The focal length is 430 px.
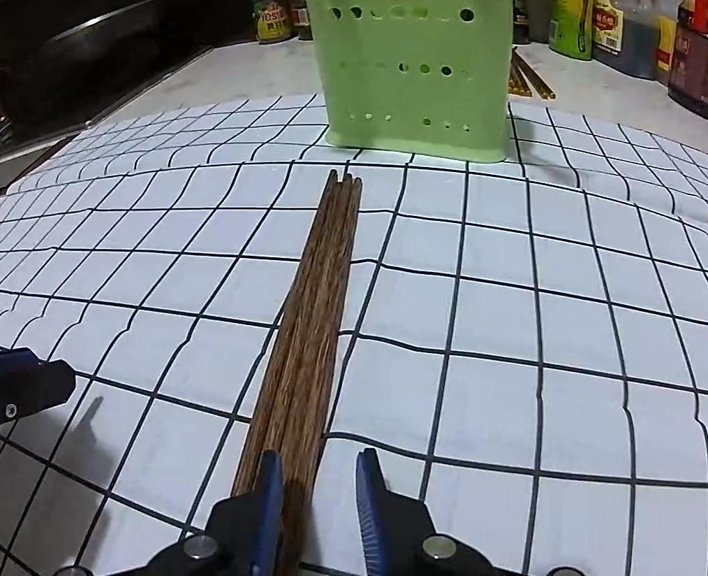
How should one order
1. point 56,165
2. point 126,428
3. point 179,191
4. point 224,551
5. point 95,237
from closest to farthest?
point 224,551
point 126,428
point 95,237
point 179,191
point 56,165

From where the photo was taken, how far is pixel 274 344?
18.1 cm

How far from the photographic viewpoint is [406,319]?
0.619ft

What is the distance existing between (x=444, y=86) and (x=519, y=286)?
15.4 centimetres

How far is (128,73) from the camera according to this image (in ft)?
2.122

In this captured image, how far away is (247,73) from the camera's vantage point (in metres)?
0.569

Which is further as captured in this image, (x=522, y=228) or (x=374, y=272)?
(x=522, y=228)

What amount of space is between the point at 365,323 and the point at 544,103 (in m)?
0.364

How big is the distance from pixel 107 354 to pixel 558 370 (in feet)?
0.690

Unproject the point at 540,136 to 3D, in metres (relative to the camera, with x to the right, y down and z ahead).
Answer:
(0.159, -0.134, 0.329)

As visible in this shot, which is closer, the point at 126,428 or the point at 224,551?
the point at 224,551

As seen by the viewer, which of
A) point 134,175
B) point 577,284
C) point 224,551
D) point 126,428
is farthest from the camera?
point 134,175

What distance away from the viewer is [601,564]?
0.342ft

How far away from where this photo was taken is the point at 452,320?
7.35 inches

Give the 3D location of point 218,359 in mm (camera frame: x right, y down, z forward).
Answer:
(-59, 31, 181)

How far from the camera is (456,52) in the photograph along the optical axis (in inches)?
9.73

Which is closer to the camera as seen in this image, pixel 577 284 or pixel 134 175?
pixel 577 284

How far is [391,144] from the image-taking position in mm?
309

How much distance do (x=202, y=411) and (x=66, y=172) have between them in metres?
0.369

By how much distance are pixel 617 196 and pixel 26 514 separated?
0.385 metres

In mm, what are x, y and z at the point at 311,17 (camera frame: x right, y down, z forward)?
(-25, -196, 263)

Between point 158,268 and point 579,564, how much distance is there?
252 mm

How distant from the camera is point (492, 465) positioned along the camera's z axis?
5.38 inches
